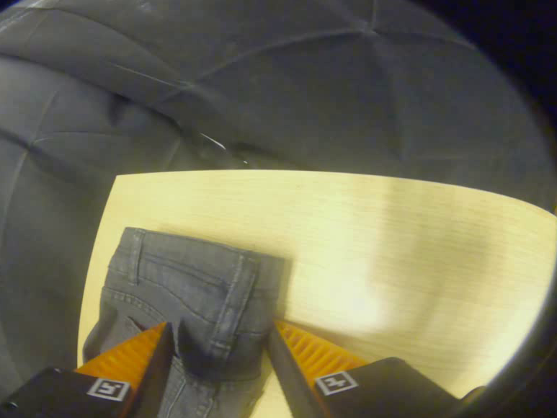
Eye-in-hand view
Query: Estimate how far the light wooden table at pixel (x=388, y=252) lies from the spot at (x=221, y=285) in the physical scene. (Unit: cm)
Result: 12.0
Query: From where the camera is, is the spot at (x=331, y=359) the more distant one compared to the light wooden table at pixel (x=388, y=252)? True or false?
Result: false
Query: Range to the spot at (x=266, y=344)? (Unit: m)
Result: 0.135
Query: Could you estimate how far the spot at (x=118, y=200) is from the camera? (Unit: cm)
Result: 36.3
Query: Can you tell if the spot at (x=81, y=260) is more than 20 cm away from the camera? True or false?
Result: true
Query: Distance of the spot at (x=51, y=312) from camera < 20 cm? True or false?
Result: false
